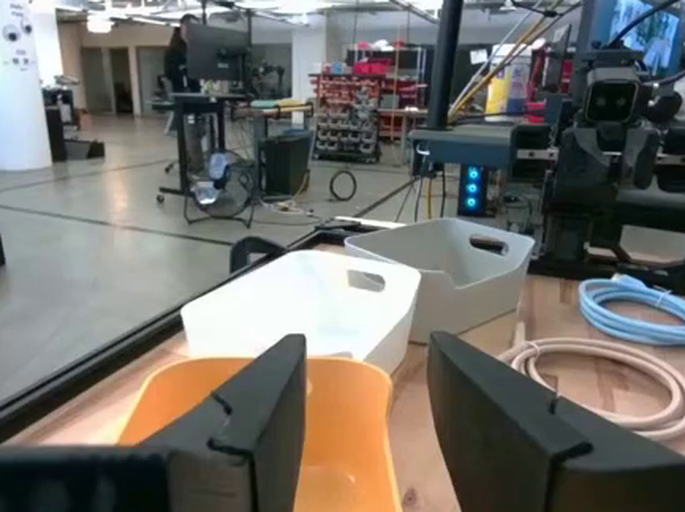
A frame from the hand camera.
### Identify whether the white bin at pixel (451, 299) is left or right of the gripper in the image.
right

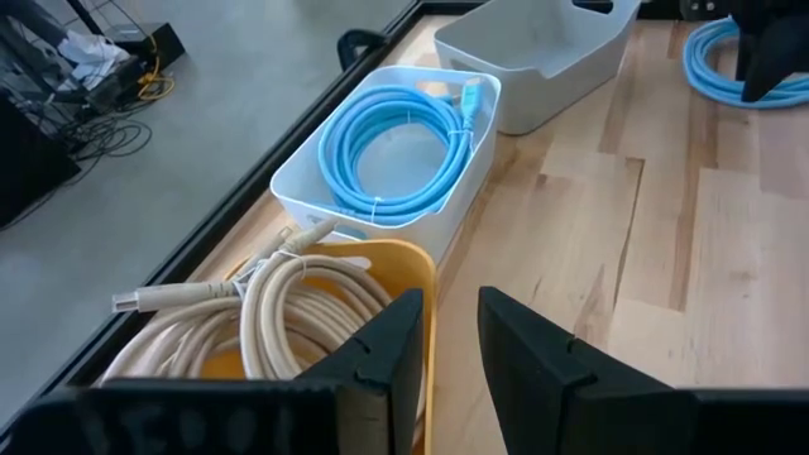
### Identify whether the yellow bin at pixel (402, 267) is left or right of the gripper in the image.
left

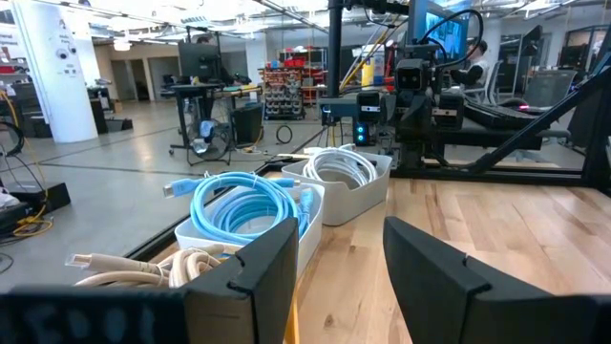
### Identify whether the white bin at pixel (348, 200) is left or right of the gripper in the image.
right

